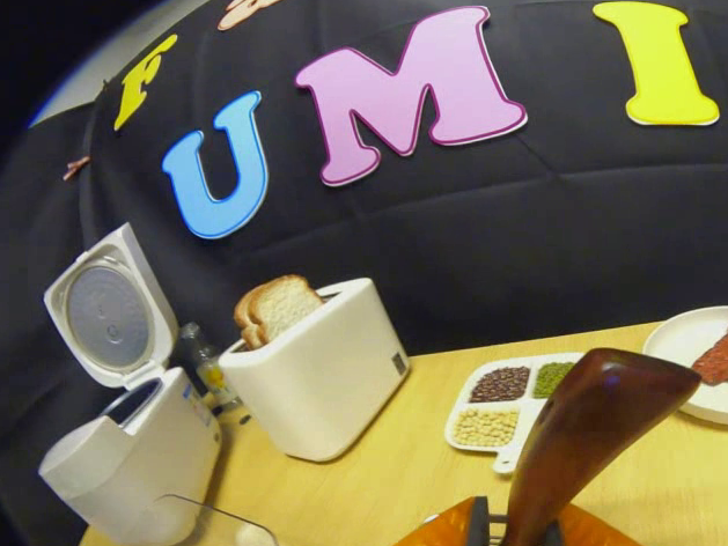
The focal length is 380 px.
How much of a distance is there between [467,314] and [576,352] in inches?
10.00

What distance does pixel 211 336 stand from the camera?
2.741 feet

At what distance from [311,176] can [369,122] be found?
0.150 meters

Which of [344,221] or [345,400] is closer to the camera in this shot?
[345,400]

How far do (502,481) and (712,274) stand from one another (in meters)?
0.490

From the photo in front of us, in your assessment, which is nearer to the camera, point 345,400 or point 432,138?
point 345,400

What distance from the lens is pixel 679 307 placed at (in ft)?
1.386

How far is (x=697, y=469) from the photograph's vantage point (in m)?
0.144

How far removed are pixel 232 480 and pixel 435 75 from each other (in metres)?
0.733

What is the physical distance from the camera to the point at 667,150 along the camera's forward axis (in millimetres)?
379

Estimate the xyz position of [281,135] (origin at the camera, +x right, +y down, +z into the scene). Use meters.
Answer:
(-0.183, -0.297, 0.667)

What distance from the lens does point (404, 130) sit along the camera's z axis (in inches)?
22.08

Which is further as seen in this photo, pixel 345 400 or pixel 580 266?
pixel 580 266

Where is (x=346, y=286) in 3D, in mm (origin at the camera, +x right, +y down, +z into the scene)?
(-23, 19, 499)

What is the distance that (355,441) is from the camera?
409mm

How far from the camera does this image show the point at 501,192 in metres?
0.517

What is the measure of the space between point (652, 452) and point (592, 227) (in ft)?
1.271

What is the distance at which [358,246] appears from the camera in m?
0.658

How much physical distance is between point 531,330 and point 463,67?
50.5cm

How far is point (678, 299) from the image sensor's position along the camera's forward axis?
42.1 cm

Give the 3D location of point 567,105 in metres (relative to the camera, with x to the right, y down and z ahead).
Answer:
(0.257, -0.293, 0.434)
